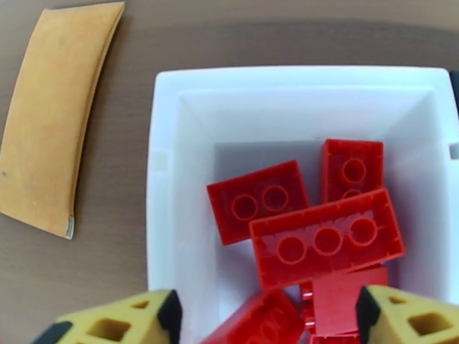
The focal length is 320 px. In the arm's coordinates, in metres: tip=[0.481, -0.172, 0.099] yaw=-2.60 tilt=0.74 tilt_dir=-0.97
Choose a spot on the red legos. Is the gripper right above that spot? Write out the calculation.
Red legos: pixel (327, 239)
Going straight down, the gripper lands at: (270, 291)
Offset right in the image: about 0.024 m
Offset up in the image: about 0.022 m
Image right, in the arm's axes = (cos(yaw), sin(yaw)) = (cos(-2.60), sin(-2.60)) = (-0.857, -0.516)
Image up, in the arm's axes = (-sin(yaw), cos(yaw)) = (0.516, -0.857)
Move = offset right * image right + offset up * image up = 0.024 * (-0.857, -0.516) + 0.022 * (0.516, -0.857) = (-0.009, -0.031) m
Goal = tip + move = (0.481, -0.172) + (-0.009, -0.031) = (0.472, -0.203) m
Length of the move = sqrt((-0.009)^2 + (-0.031)^2) = 0.032 m
Lined up (within 0.02 m)? 0.032 >= 0.02, so no
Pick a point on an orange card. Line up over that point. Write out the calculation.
Orange card: pixel (55, 113)
Going straight down, the gripper lands at: (270, 291)
Offset right in the image: about -0.145 m
Offset up in the image: about 0.095 m
Image right, in the arm's axes = (cos(yaw), sin(yaw)) = (cos(-2.60), sin(-2.60)) = (-0.857, -0.516)
Image up, in the arm's axes = (-sin(yaw), cos(yaw)) = (0.516, -0.857)
Move = offset right * image right + offset up * image up = -0.145 * (-0.857, -0.516) + 0.095 * (0.516, -0.857) = (0.173, -0.007) m
Goal = tip + move = (0.481, -0.172) + (0.173, -0.007) = (0.654, -0.179) m
Length of the move = sqrt(0.173^2 + (-0.007)^2) = 0.173 m
Lined up to begin with (within 0.02 m)? 0.173 >= 0.02, so no
